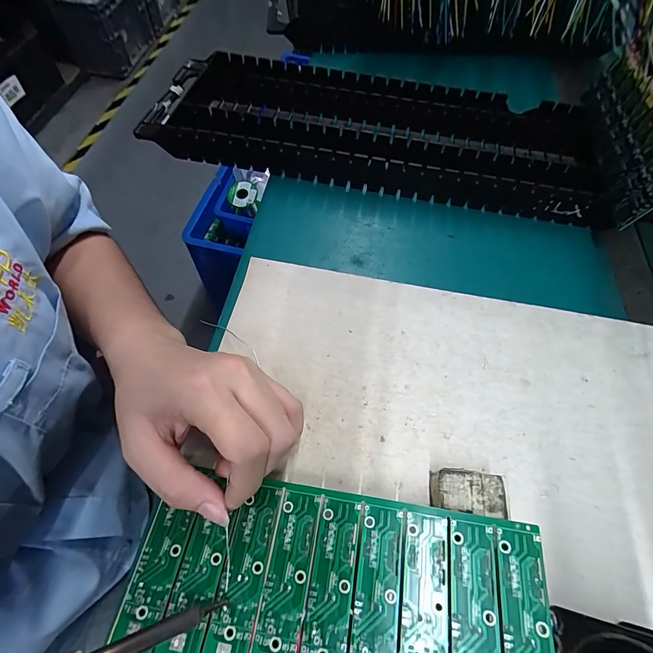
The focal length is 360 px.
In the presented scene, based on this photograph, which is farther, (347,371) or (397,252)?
(397,252)

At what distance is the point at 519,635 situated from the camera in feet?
0.507

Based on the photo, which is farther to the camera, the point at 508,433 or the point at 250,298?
the point at 250,298

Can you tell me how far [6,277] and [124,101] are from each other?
1.667 metres

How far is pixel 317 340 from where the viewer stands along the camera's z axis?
0.253 meters

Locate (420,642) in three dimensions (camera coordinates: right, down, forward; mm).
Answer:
(41, 138, 157)

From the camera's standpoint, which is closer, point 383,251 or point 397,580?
point 397,580

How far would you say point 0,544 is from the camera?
0.213 metres

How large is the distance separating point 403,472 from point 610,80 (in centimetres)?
40.4

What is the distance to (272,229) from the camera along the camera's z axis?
0.298 meters

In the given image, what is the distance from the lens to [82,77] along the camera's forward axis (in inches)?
55.59

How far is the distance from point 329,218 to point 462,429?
0.656 ft

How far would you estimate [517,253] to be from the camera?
0.304 m

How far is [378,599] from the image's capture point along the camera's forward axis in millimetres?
166

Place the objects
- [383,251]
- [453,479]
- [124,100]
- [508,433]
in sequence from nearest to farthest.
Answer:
[453,479] → [508,433] → [383,251] → [124,100]

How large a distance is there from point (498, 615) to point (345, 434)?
0.110 meters

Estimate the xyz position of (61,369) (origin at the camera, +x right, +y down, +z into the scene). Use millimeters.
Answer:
(-160, 26, 216)

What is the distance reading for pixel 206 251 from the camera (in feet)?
2.514

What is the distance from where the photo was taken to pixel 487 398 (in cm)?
23.8

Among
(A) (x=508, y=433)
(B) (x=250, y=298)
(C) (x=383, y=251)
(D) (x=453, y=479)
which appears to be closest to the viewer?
(D) (x=453, y=479)

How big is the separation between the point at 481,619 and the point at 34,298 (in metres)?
0.280

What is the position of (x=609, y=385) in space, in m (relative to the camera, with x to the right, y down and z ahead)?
(0.194, 0.040, 0.245)

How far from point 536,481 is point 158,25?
2076 mm
